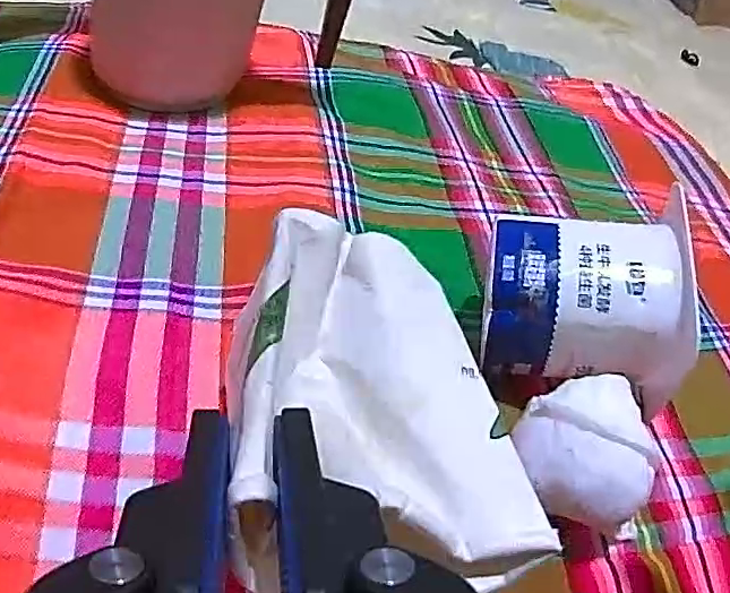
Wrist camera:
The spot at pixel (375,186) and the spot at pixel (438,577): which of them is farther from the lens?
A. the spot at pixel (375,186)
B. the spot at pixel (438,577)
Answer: A
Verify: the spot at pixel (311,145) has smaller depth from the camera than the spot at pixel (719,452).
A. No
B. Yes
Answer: A
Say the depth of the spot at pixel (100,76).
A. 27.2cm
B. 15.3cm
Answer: A
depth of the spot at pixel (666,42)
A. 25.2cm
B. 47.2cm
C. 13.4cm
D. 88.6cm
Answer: D
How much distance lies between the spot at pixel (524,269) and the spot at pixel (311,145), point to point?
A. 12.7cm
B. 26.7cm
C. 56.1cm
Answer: A
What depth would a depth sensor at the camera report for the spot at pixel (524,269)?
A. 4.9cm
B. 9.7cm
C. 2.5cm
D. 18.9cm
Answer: D
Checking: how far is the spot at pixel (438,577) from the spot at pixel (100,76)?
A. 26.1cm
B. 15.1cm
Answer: A
